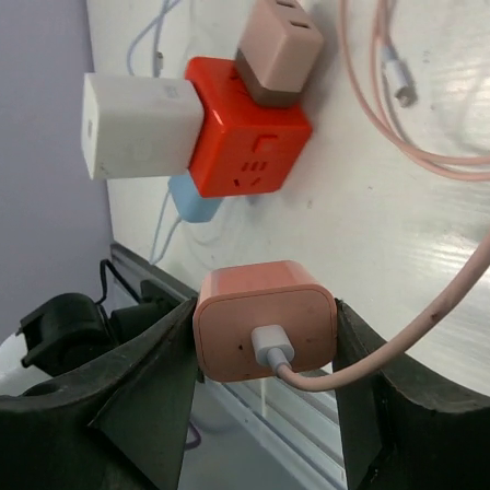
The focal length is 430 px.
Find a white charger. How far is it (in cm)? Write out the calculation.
Pixel: (142, 123)
Endpoints: (82, 125), (199, 132)
Size in pixels = √((199 - 82)² + (132 - 125)²) = 117 px
True size ≈ 6.2 cm
Depth = focal length × true size / size in pixels = 430 × 6.2 / 117 = 22.8 cm
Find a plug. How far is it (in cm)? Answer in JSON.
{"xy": [280, 44], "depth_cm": 21.3}
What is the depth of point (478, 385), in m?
0.188
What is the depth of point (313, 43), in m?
0.220
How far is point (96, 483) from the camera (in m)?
0.068
